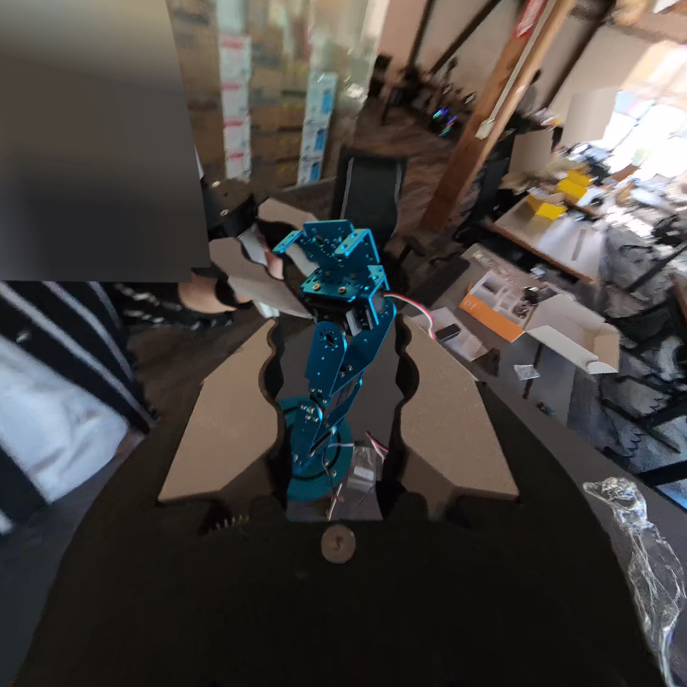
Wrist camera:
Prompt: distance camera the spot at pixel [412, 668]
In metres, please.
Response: 0.038 m

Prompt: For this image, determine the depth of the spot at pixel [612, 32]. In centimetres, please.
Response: 499.8 cm

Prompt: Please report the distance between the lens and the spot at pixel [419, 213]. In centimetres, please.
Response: 384.8 cm

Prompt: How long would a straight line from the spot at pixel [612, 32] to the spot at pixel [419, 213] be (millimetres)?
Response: 5293 mm

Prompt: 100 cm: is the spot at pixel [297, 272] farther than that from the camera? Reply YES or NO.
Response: YES

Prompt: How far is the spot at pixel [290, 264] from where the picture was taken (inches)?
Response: 10.3 in

